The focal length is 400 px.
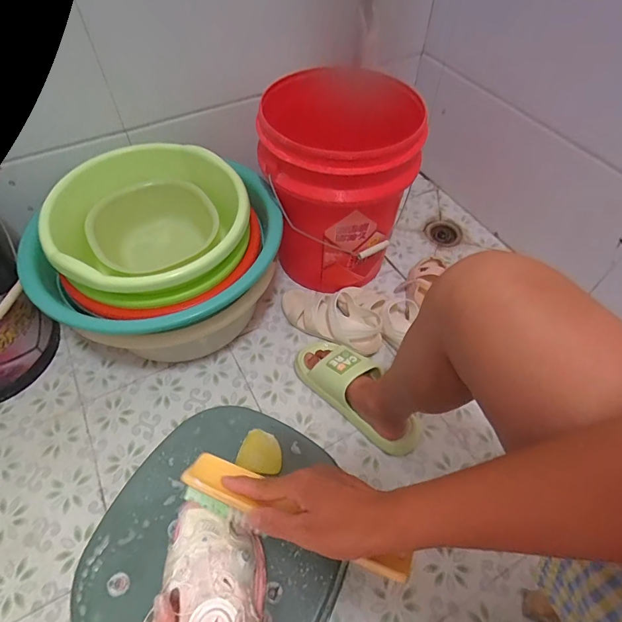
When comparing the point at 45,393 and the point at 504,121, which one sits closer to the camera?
the point at 45,393

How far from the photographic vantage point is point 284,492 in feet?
1.119

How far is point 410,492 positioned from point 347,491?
50 millimetres

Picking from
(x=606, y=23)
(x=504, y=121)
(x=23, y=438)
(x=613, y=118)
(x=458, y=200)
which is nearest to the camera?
(x=606, y=23)

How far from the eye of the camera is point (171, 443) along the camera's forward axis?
47.0 centimetres

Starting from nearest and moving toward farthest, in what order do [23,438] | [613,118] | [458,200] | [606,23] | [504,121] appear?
[606,23], [613,118], [23,438], [504,121], [458,200]

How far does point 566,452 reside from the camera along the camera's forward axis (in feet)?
0.873

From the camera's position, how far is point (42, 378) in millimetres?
839

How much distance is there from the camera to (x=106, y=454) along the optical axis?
0.742m

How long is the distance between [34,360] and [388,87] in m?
0.891

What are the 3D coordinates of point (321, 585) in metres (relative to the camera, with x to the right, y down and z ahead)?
(0.011, 0.264, 0.390)

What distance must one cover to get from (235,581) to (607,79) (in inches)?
30.96

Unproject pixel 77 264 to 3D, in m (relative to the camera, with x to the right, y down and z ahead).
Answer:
(-0.365, -0.073, 0.632)

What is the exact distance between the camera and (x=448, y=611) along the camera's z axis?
603mm

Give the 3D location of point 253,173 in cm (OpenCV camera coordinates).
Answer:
(-12.0, -28.6, 84.2)

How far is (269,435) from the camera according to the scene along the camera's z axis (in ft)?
1.550

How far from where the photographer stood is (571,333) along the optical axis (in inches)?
12.72

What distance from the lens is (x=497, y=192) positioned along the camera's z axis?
1229mm

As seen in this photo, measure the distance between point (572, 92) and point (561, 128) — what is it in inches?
6.65

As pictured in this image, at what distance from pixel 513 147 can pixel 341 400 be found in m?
0.794

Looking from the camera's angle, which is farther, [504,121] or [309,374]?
[504,121]

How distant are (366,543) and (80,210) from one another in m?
0.722
